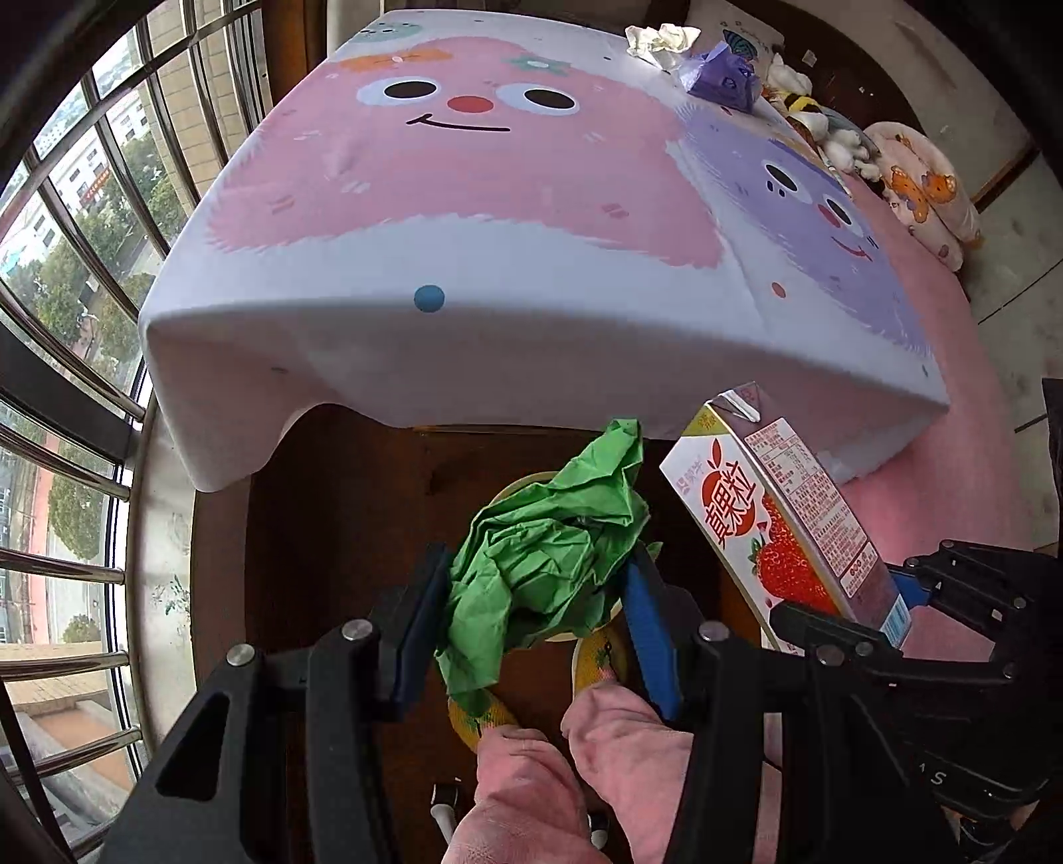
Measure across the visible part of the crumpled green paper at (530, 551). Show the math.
Actual size ≈ 4.6 cm
Edge pixels: (485, 505), (603, 625)
Size in pixels = √((603 − 485)² + (625 − 505)²) = 168 px
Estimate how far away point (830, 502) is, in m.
0.13
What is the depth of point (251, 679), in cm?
5.5
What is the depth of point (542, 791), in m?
0.41
